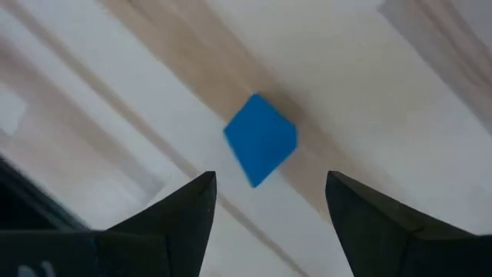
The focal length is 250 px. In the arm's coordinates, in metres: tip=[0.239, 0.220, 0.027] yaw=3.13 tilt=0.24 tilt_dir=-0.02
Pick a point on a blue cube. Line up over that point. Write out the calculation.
Blue cube: pixel (248, 127)
Going straight down, the gripper lands at: (280, 162)
Gap right in the image ≈ -0.018 m
Gap up in the image ≈ 0.017 m
Image right, in the arm's axes = (cos(yaw), sin(yaw)) = (cos(3.13), sin(3.13)) = (-1.000, 0.012)
Image up, in the arm's axes = (-sin(yaw), cos(yaw)) = (-0.012, -1.000)
Move = gap right × image right + gap up × image up = -0.018 × (-1.000, 0.012) + 0.017 × (-0.012, -1.000) = (0.018, -0.017) m
Goal = tip + move = (0.239, 0.220) + (0.018, -0.017) = (0.257, 0.203) m
Distance to move = √(0.018² + (-0.017)²) = 0.025 m
Lined up already (within 0.02 m)? 0.025 ≥ 0.02, so no
